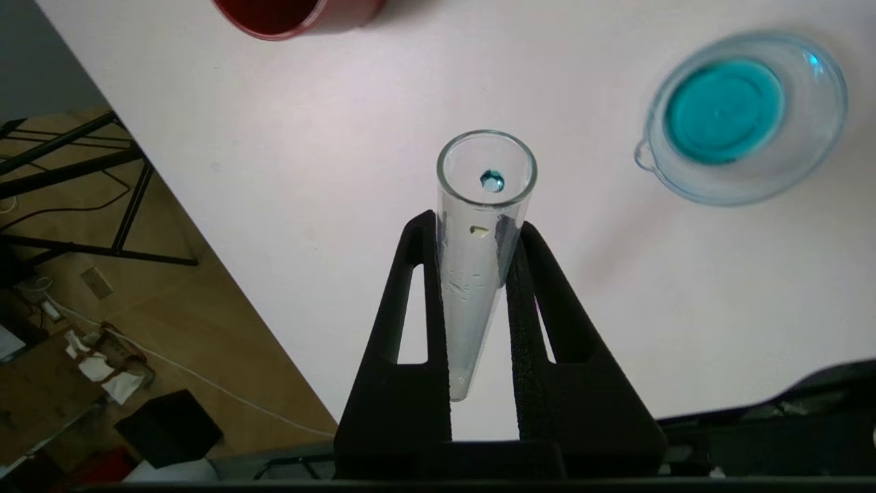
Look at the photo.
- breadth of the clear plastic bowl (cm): 10
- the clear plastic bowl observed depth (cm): 26
